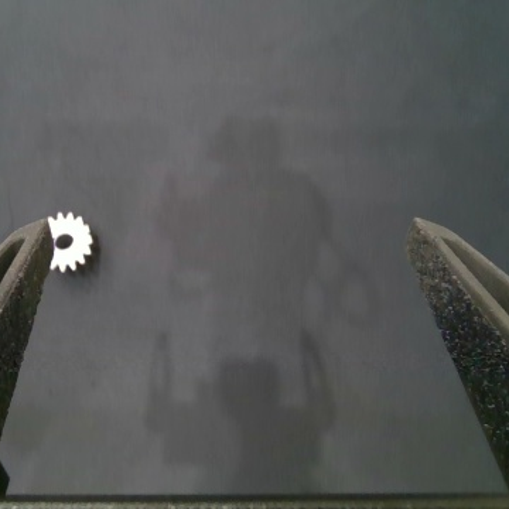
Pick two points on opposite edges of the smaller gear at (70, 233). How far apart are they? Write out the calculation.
Actual span ≈ 4.4 cm
Endpoints: (69, 212), (73, 270)
Span in pixels = √((73 − 69)² + (270 − 212)²) = 58 px
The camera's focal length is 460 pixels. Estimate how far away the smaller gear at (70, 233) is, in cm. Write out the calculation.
Distance = focal length × actual span / span in pixels = 460 × 4.4 / 58 = 34.9 cm
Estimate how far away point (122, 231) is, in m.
0.361
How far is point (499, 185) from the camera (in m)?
0.346
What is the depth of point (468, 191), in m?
0.347
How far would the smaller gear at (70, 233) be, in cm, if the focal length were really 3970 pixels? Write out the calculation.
Distance = focal length × actual span / span in pixels = 3970 × 4.4 / 58 = 301.2 cm
